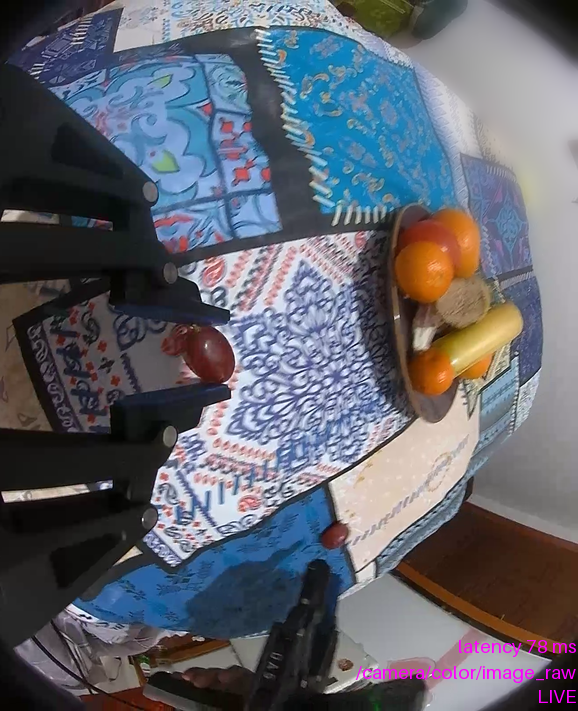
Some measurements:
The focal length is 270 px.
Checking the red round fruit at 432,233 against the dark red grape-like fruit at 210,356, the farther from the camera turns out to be the red round fruit.
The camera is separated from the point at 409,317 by 7.7 inches.
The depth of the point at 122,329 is 4.3 inches.
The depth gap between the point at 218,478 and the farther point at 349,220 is 1.0 inches.
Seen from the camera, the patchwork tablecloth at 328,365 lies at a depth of 6.8 inches.
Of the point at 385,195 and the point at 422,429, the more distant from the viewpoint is the point at 422,429.
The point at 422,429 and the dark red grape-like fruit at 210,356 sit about 8.6 inches from each other.
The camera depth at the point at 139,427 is 2.8 inches.
